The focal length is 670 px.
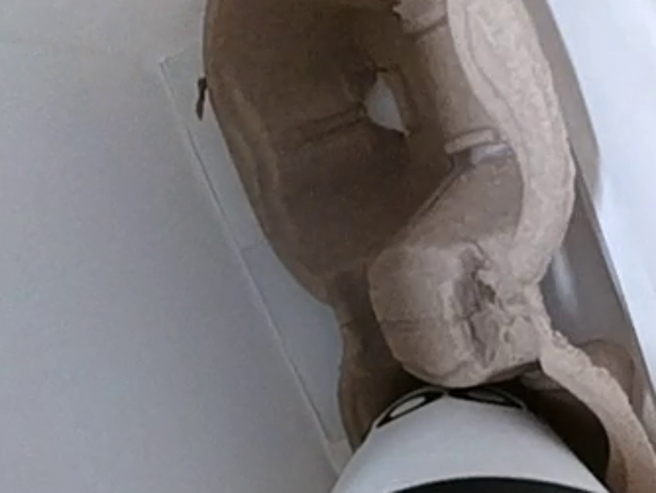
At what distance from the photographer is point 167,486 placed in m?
0.226

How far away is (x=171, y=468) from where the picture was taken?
226mm

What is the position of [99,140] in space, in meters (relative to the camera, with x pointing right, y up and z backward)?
(-0.078, 0.037, -0.219)

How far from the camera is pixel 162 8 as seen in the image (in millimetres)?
216

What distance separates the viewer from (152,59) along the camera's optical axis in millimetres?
217

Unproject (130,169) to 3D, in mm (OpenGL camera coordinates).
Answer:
(-67, 27, -219)

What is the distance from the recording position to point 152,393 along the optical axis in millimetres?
224

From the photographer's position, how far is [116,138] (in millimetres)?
219

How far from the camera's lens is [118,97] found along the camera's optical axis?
218 mm

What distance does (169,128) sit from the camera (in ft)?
0.715

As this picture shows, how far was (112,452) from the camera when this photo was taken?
0.740 feet
